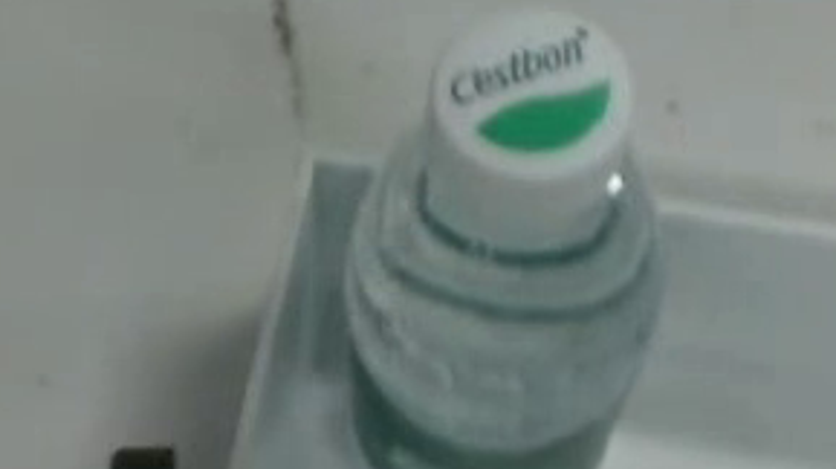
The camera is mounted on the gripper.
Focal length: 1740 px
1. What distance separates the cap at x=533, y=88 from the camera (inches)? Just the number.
12.1
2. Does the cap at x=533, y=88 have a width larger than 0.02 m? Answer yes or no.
Yes.
